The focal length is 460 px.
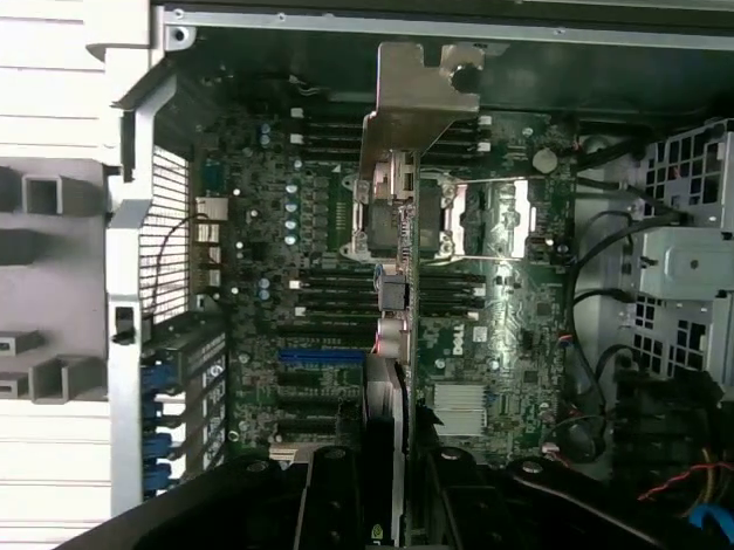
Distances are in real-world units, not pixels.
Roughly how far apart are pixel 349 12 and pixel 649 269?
24.8 cm

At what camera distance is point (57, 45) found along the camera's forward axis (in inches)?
15.04

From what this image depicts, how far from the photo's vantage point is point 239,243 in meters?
0.36

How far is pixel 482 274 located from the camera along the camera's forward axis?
1.258 feet

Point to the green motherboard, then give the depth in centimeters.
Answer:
[505,309], 38.7 centimeters

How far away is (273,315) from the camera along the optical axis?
38.3 cm

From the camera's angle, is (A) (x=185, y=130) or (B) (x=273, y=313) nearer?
(A) (x=185, y=130)

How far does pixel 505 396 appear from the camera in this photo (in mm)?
393

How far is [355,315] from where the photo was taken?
382 mm

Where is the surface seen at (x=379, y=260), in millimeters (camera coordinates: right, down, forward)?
(11, -12, 381)

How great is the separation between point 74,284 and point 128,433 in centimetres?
21.4

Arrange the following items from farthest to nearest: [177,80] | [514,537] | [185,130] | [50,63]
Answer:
[50,63] > [185,130] > [177,80] > [514,537]

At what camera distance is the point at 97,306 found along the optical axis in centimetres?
39.1

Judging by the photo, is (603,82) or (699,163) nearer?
(603,82)

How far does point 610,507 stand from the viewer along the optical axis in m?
0.09

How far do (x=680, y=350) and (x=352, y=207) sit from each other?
0.896ft

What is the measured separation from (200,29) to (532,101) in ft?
0.80

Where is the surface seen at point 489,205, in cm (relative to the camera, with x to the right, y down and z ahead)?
(10.1, -5.7, 38.0)
